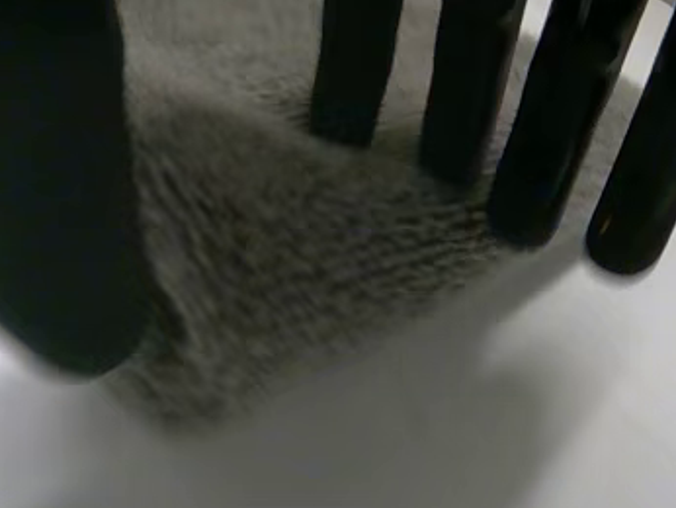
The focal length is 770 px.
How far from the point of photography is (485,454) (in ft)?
0.821

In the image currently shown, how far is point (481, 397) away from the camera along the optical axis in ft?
0.875

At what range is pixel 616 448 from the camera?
272 millimetres

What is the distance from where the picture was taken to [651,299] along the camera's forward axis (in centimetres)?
33.4

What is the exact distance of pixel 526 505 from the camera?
0.242 meters

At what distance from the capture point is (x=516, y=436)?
0.848ft

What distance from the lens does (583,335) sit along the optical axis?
0.303 metres

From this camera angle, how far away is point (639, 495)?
0.854 feet

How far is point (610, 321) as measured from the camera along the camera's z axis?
314 mm
